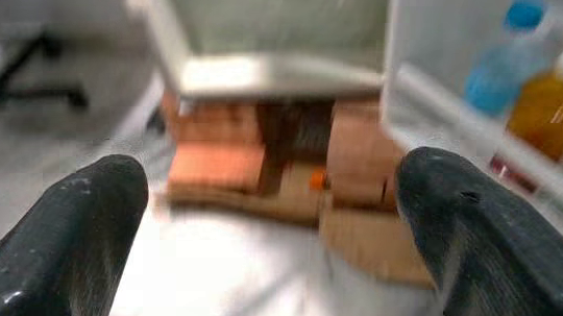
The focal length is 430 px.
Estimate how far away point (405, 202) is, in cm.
9.8
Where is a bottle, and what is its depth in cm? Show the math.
Location: (498, 75)
Edges: (483, 113), (544, 14)
Apparent size = √((544 − 483)² + (113 − 14)²) = 116 px
Real size ≈ 11.1 cm
Distance from the camera = focal length × real size / apparent size = 430 × 11.1 / 116 = 41.1 cm
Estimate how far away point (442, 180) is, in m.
0.082
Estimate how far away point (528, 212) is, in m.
0.066
